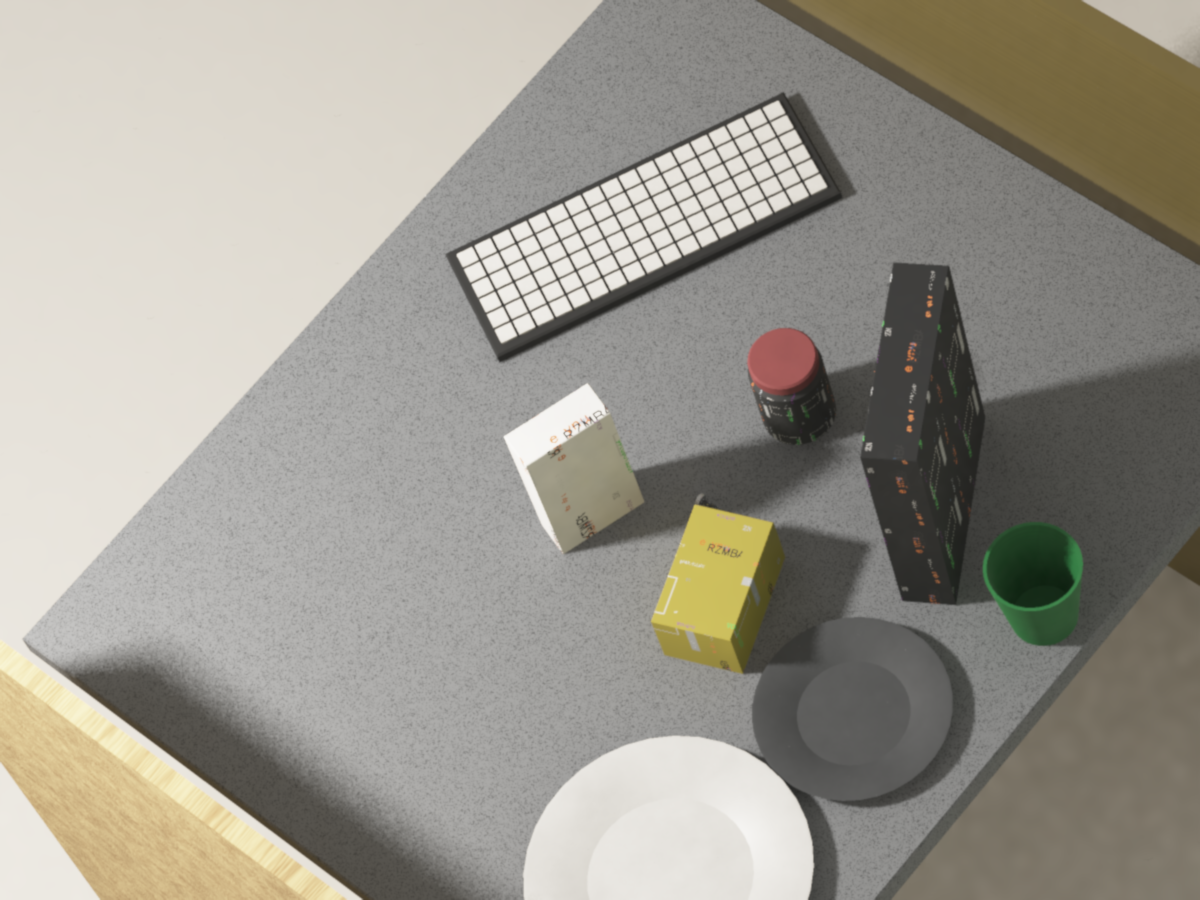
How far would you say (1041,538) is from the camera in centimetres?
399.0

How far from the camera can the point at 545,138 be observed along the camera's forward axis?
438.2 cm

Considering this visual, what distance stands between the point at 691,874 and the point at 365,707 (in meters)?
0.354

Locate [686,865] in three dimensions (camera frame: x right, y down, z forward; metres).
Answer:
(0.076, 0.363, 3.984)

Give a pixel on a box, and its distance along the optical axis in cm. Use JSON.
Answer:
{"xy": [718, 589], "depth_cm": 403.4}

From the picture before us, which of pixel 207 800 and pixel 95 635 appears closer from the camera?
pixel 207 800

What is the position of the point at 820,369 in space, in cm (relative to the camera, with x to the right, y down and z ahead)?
(19.8, -7.2, 409.8)

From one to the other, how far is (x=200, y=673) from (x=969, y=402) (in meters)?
0.747

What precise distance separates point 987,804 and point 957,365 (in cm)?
98.4

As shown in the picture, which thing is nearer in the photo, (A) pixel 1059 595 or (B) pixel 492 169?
(A) pixel 1059 595

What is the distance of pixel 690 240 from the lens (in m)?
4.276

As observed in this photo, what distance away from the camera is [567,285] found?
14.034 ft

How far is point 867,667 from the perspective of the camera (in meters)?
4.043

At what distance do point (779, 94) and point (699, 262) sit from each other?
0.193m

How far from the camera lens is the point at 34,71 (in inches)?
218.64

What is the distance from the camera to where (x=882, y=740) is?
400.6 centimetres

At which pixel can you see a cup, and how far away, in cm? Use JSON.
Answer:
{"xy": [1036, 581], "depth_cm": 404.4}

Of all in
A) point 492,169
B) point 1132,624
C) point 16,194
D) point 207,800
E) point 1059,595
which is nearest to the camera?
point 207,800

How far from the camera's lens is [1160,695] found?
4874 mm
